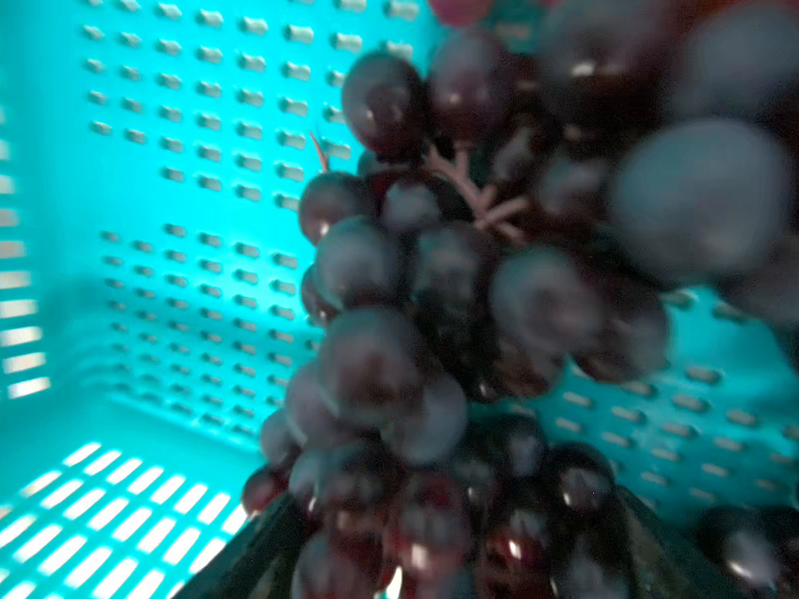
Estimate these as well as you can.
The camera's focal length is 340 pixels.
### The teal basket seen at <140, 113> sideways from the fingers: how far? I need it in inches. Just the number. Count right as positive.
-4.1

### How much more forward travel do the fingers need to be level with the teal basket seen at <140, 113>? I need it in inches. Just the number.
2.6

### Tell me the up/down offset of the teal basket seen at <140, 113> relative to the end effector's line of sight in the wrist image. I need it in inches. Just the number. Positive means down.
-3.6

